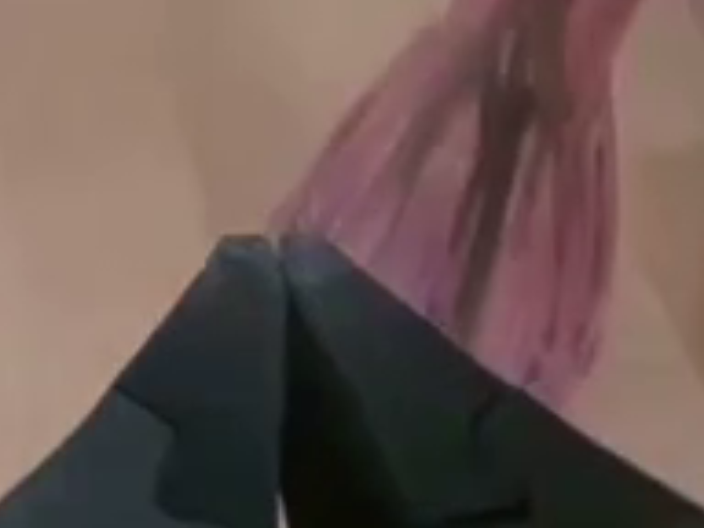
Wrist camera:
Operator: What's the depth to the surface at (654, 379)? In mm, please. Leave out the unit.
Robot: 280
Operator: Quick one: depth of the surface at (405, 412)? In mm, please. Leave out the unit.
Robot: 75
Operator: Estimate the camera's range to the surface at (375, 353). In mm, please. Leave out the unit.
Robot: 82
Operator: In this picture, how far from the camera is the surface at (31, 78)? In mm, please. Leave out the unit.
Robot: 294
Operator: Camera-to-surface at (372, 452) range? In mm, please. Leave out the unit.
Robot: 72
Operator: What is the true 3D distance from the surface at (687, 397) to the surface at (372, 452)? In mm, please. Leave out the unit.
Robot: 220
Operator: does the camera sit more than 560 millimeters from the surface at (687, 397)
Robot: Nope.
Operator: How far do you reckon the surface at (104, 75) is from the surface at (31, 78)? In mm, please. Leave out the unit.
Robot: 19
